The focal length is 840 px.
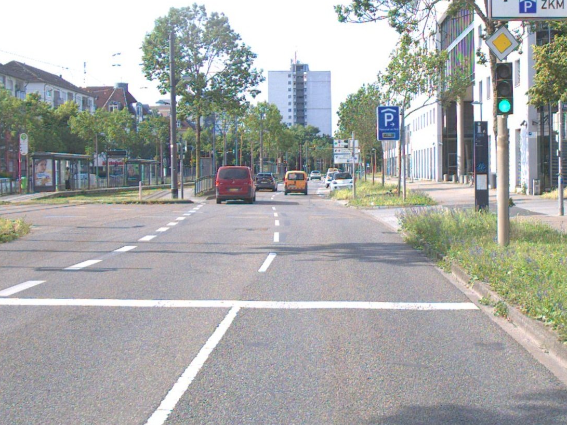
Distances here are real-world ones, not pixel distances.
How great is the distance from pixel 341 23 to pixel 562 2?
16.8ft

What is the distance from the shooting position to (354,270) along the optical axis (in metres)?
13.3

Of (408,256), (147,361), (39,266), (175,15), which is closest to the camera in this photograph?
(147,361)

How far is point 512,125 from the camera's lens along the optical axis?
4433 cm

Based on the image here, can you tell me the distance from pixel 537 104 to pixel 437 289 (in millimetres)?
26789

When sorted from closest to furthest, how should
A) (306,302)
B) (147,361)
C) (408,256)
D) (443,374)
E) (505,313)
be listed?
(443,374)
(147,361)
(505,313)
(306,302)
(408,256)

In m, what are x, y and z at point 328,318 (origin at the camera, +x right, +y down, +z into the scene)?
(0.48, 1.09, 9.10)

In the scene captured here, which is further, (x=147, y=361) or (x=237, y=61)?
(x=237, y=61)

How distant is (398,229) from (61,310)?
48.1 ft

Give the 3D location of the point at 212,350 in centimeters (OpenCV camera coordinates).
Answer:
(-62, 114, 743)

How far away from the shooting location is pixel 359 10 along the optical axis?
53.5ft

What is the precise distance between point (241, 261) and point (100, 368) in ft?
26.8

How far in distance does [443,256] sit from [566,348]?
7.69 meters

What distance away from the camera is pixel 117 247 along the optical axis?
703 inches

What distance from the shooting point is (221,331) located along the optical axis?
8336 millimetres

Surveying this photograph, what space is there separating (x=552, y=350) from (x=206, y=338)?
10.4 feet

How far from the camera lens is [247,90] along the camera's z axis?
5380 cm

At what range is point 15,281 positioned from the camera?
12.3 m

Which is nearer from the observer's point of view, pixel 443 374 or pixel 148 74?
pixel 443 374

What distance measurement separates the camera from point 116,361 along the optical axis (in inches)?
280

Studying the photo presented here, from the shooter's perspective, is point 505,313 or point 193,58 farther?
point 193,58

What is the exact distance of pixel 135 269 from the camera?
1374 cm

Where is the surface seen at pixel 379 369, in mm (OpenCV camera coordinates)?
(784, 1218, 6854)
